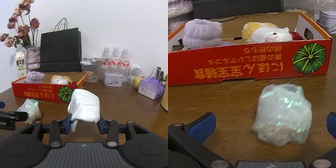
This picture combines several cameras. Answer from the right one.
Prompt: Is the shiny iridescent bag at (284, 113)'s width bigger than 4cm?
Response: yes

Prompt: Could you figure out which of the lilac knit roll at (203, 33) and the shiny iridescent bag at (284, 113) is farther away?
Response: the lilac knit roll

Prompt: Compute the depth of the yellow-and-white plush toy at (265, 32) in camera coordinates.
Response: around 32.7cm

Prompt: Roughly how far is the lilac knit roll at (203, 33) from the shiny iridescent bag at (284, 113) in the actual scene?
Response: around 22.4cm

